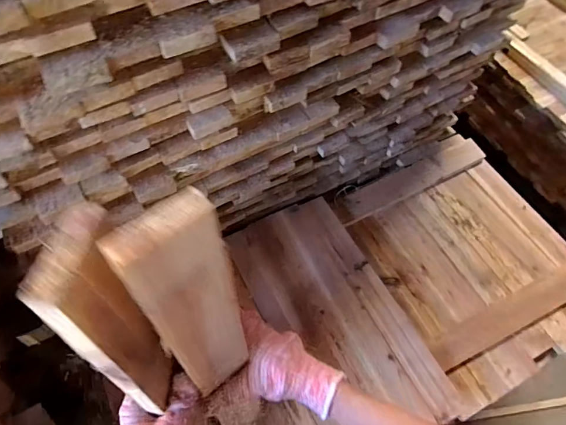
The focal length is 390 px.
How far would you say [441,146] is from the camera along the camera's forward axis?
3.380 ft

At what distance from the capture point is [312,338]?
759 millimetres

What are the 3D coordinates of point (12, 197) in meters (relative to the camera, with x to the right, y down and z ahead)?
(-0.362, -0.020, 0.498)

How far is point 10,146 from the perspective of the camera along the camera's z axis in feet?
1.411

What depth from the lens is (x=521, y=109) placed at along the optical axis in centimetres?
135.1

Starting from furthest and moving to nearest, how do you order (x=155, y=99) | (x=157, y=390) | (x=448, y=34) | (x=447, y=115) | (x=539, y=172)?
1. (x=539, y=172)
2. (x=447, y=115)
3. (x=448, y=34)
4. (x=155, y=99)
5. (x=157, y=390)

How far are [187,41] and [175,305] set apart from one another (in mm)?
299

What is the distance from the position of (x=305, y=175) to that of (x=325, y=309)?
287 mm

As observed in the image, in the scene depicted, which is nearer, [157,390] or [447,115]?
[157,390]

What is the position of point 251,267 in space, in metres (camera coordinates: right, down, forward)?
(-0.070, 0.118, 0.833)

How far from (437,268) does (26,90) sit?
0.807 metres

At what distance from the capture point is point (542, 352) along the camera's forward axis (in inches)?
31.17

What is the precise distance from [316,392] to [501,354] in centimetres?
54.3

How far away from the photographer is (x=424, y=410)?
69.5cm

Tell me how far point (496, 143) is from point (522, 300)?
0.867 m

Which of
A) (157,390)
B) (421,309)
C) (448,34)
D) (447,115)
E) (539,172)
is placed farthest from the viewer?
(539,172)

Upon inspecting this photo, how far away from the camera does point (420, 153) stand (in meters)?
1.030

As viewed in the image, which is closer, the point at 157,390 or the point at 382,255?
the point at 157,390

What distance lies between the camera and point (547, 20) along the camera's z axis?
1.471 m

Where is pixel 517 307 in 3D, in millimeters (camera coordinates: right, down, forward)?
(479, 194, 836)

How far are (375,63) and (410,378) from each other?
55.4 cm

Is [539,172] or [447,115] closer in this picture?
[447,115]

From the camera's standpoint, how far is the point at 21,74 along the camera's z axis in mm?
409
